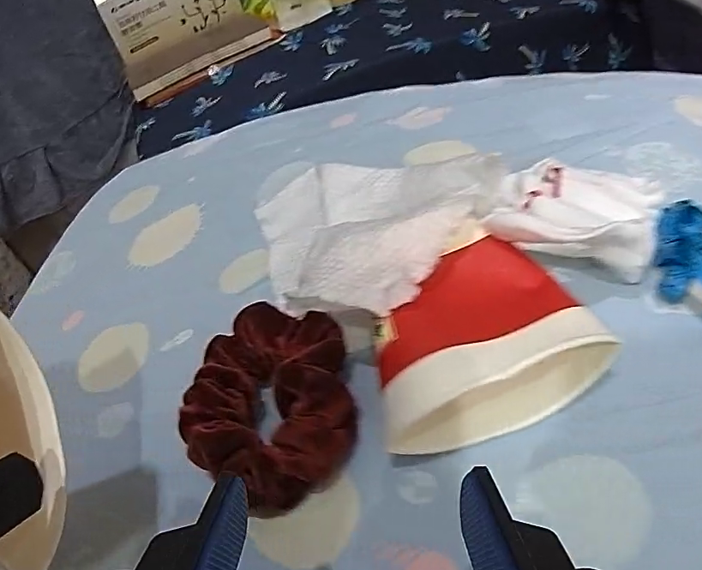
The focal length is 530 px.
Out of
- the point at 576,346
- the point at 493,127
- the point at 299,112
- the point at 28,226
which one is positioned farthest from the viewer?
the point at 28,226

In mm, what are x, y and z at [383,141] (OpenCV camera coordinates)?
(22, -100, 358)

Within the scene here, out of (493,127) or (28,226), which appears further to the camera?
(28,226)

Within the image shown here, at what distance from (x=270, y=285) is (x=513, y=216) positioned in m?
0.14

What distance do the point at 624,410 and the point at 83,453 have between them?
254mm

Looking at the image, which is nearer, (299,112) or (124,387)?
(124,387)

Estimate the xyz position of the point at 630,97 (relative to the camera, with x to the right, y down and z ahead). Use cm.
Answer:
(20.1, -14.3, 33.4)

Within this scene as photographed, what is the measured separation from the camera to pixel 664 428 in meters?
0.17

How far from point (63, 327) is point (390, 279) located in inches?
9.91

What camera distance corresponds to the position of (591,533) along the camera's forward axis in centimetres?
15.1

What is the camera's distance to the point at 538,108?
0.34 metres

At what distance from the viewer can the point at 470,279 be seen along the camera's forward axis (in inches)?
7.93

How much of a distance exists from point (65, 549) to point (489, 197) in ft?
0.82

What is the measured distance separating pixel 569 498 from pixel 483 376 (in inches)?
2.15

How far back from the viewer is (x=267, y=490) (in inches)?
7.13

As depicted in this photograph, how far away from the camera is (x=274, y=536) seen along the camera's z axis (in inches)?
7.20

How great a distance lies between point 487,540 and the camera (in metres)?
0.09

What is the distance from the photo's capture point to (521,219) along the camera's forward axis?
20.1 cm

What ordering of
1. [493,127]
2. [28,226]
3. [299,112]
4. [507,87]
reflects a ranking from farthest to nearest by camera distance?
[28,226]
[299,112]
[507,87]
[493,127]

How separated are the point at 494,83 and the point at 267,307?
272 mm

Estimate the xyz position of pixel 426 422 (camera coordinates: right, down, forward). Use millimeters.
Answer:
(25, 45, 172)

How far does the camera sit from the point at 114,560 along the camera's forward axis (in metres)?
0.19

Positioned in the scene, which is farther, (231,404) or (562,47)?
(562,47)
